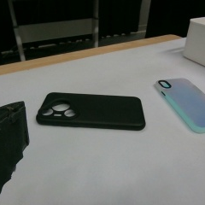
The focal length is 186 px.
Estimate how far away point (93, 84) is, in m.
0.37
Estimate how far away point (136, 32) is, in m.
2.66
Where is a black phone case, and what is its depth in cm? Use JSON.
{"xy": [91, 112], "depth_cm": 28.8}
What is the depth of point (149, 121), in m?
0.29
